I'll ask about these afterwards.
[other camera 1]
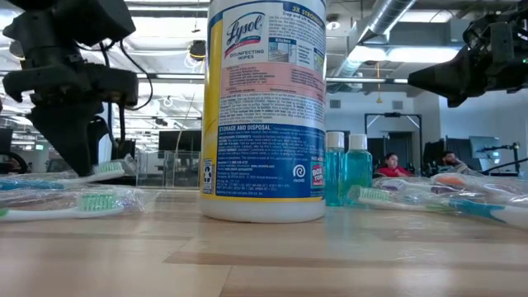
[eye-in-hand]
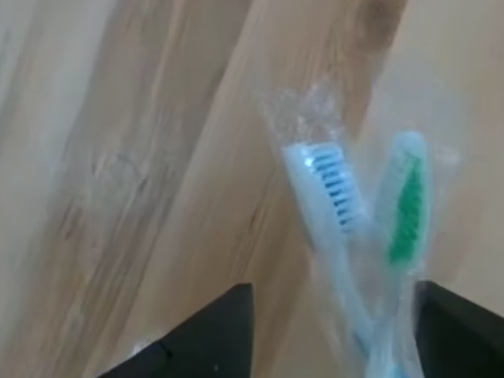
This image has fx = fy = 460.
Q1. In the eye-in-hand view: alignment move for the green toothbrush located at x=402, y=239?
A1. Right by 2.1 cm, up by 0.3 cm.

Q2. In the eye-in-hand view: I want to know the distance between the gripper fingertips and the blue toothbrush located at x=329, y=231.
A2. 2.5 cm.

